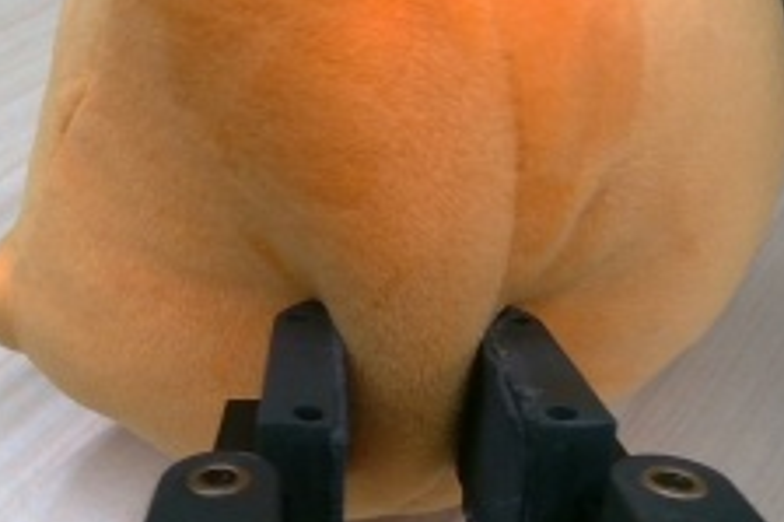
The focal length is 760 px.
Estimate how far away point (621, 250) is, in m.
0.098
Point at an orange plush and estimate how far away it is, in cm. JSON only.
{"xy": [421, 113], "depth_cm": 7.8}
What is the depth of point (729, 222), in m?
0.102
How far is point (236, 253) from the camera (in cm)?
9.4
